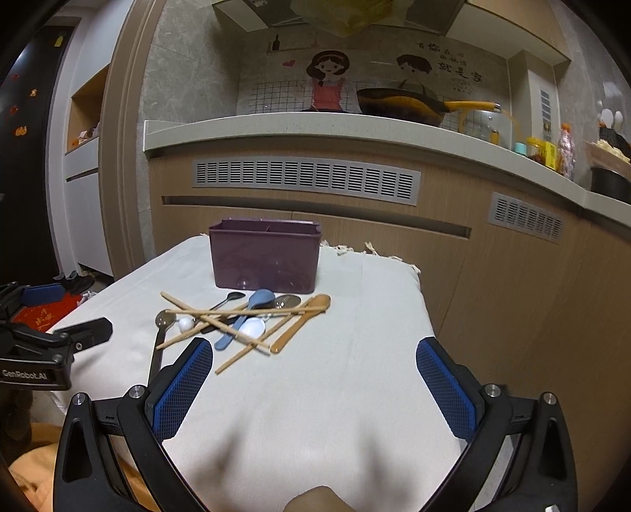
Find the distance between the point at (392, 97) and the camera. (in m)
0.551

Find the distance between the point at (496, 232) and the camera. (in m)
0.471

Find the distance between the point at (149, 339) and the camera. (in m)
0.260

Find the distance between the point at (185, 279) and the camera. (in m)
0.415

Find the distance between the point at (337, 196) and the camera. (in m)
0.535

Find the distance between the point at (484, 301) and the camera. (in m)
0.541

